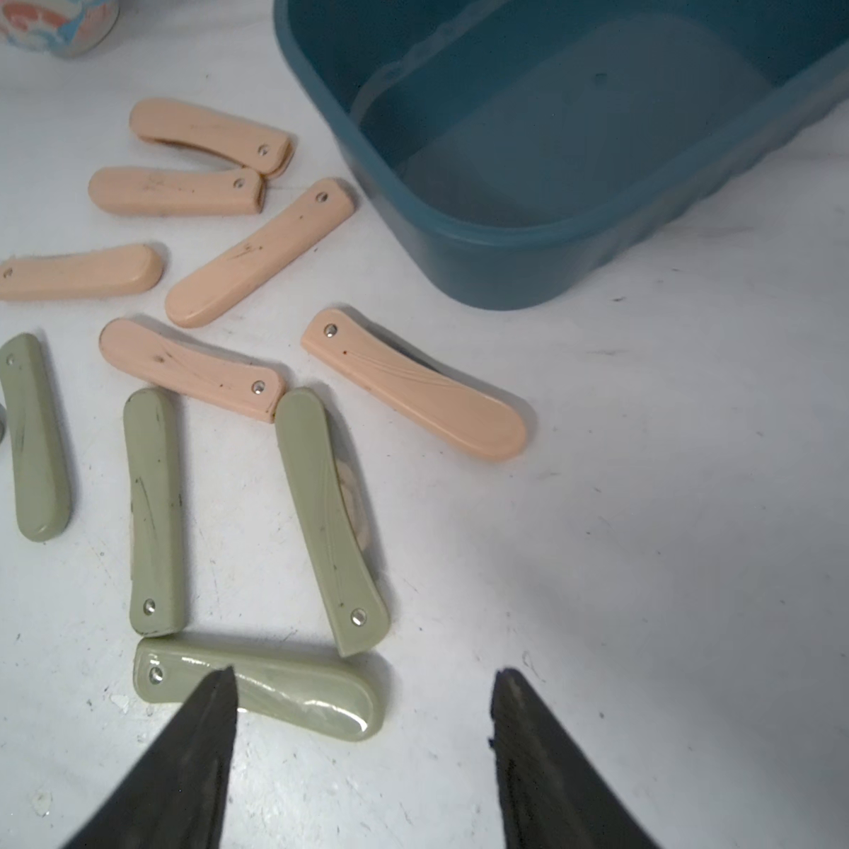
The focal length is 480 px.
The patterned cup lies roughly 35.4 cm from the fingertips.
